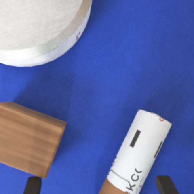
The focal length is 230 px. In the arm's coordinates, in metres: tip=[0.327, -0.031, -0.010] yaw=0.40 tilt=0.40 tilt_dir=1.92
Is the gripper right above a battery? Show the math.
Battery: pixel (136, 154)
Where the gripper would land: (95, 168)
Gap right in the image ≈ 0.022 m
Gap up in the image ≈ 0.014 m
Image right, in the arm's axes = (cos(yaw), sin(yaw)) = (cos(0.40), sin(0.40)) = (0.921, 0.389)
Image up, in the arm's axes = (-sin(yaw), cos(yaw)) = (-0.389, 0.921)
Move = gap right * image right + gap up * image up = 0.022 * (0.921, 0.389) + 0.014 * (-0.389, 0.921) = (0.015, 0.021) m
New position = tip + move = (0.327, -0.031) + (0.015, 0.021) = (0.342, -0.010) m
Length of the move = sqrt(0.015^2 + 0.021^2) = 0.026 m
Lined up (within 0.02 m)? 0.026 >= 0.02, so no
